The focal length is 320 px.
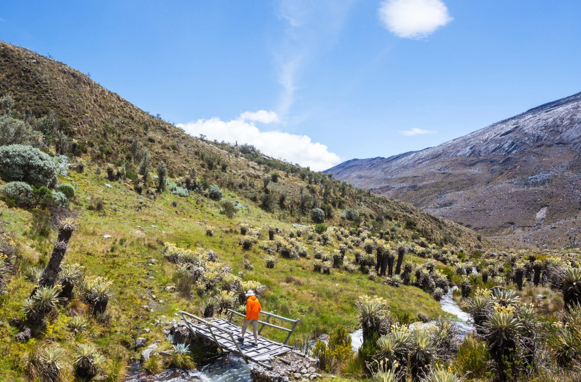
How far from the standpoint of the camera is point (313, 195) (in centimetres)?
5566

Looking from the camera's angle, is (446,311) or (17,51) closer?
(446,311)

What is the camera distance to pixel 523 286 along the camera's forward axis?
25.3 m

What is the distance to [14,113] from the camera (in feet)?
107

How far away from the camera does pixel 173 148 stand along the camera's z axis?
159ft

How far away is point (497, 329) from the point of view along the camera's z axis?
7552 millimetres

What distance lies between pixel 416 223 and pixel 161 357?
55053 millimetres

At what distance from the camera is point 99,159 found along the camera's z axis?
113 ft

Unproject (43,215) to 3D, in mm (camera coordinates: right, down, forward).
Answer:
(-13900, 1386, 16350)

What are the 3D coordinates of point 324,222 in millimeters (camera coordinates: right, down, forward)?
(4486, 4788, 47225)

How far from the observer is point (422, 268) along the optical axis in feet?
88.3

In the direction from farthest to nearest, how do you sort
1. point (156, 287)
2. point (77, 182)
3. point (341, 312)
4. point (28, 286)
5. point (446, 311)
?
point (77, 182) > point (446, 311) > point (341, 312) > point (156, 287) > point (28, 286)

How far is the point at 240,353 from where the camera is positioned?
9.34 meters

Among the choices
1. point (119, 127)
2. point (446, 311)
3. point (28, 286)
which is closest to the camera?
point (28, 286)

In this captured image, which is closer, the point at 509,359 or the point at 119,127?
the point at 509,359

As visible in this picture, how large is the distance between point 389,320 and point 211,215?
24930 millimetres

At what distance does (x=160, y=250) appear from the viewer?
17661mm

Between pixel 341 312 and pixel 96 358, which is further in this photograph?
pixel 341 312

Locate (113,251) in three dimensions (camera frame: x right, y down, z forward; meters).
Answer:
(-9.26, 3.17, 15.55)

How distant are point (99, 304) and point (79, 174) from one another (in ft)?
73.5

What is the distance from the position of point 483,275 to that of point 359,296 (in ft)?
51.0

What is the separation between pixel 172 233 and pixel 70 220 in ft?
37.1

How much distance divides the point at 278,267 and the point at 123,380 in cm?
1404
